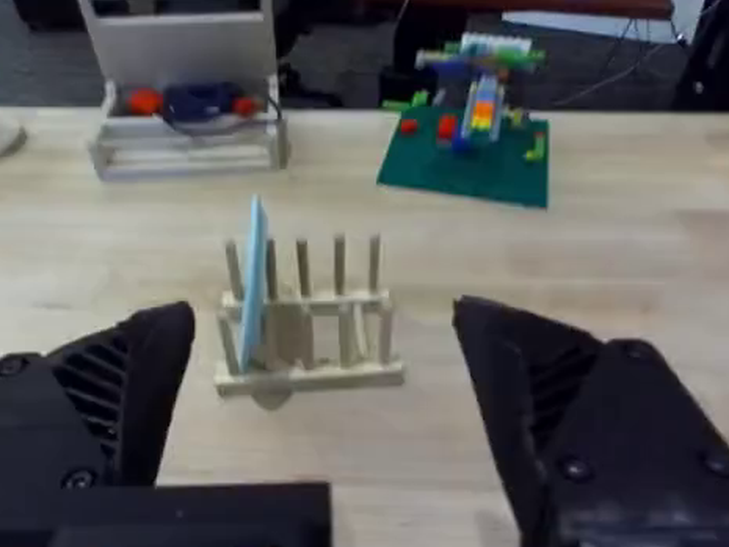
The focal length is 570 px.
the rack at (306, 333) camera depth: 40.3 cm
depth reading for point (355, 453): 36.0 cm
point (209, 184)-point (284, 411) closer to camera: point (284, 411)
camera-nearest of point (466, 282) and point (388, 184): point (466, 282)
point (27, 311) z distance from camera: 43.0 cm
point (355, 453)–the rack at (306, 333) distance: 9.0 cm
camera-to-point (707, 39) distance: 221.9 cm
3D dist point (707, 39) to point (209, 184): 232.2 cm
